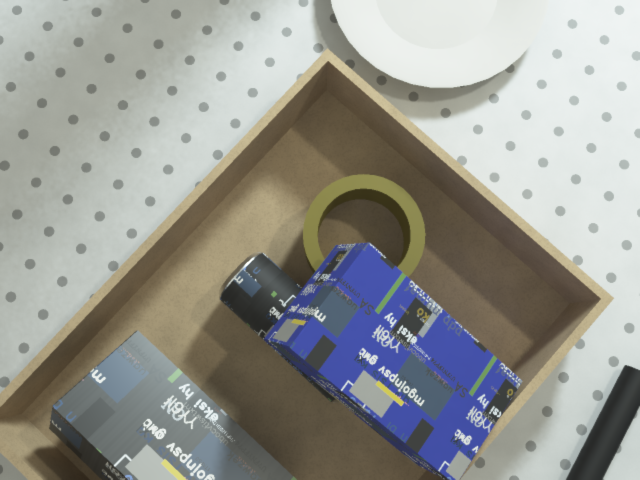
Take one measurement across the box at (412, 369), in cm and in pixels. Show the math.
Actual size ≈ 17.6 cm
Edge pixels: (307, 283), (489, 432)
Apparent size = √((489 − 307)² + (432 − 283)²) = 235 px
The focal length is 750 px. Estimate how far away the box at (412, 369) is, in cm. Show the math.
Depth = focal length × actual size ÷ apparent size = 750 × 17.6 ÷ 235 = 56.2 cm
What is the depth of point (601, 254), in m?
0.660
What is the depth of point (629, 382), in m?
0.622
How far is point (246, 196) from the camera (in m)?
0.661
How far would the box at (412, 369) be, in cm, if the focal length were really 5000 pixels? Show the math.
Depth = focal length × actual size ÷ apparent size = 5000 × 17.6 ÷ 235 = 374.5 cm
